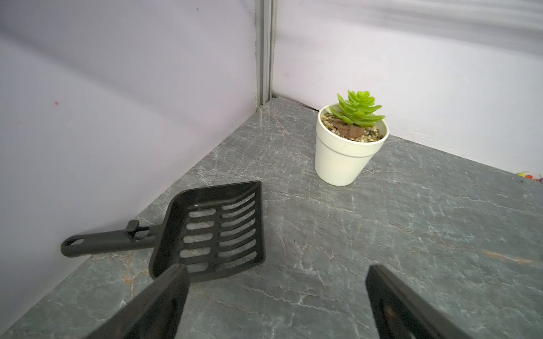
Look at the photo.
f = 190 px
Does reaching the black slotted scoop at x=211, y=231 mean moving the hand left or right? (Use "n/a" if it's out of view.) Confirmed: left.
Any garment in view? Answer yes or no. no
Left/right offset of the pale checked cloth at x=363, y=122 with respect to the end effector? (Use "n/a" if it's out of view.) n/a
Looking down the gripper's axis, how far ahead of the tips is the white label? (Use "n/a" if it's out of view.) n/a
